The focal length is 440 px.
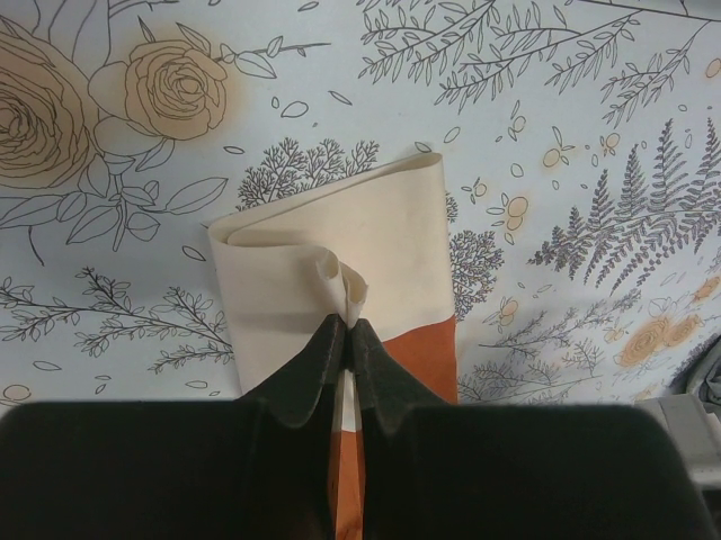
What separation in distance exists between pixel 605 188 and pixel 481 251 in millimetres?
70

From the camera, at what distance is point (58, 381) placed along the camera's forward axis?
151mm

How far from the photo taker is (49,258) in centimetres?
12.9

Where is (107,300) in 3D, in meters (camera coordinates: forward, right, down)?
(0.143, -0.080, 0.009)

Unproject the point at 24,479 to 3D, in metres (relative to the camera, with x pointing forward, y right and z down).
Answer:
(0.030, -0.023, 0.014)

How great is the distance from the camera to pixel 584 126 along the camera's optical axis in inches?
7.19

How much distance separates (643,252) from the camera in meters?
0.249

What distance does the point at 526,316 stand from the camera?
237mm

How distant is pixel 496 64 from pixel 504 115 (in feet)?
0.063

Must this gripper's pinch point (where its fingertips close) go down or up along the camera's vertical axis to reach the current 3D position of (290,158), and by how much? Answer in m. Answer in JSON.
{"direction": "up", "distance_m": 0.055}

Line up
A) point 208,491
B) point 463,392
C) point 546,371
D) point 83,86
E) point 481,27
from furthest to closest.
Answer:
point 546,371 > point 463,392 > point 481,27 > point 83,86 > point 208,491

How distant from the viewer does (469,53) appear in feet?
0.480

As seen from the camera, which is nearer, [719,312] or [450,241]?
[450,241]

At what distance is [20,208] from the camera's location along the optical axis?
0.120m

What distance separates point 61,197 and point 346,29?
94mm

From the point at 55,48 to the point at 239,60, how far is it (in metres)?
0.044

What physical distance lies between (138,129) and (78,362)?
0.276 feet

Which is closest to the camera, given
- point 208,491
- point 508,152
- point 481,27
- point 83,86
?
point 208,491

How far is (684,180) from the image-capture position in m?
0.228

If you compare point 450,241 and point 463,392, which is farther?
point 463,392

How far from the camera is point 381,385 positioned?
0.087 meters

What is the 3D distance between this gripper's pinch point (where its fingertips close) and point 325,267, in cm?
2.2

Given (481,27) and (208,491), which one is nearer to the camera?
(208,491)

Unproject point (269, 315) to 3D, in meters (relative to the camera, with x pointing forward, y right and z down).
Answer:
(0.159, -0.029, 0.015)

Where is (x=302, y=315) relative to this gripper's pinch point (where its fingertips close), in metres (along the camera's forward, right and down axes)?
(0.010, -0.016, -0.003)

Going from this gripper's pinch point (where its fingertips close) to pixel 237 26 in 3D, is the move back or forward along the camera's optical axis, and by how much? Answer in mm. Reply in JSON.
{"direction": "back", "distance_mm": 32}

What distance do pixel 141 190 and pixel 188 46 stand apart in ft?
0.140
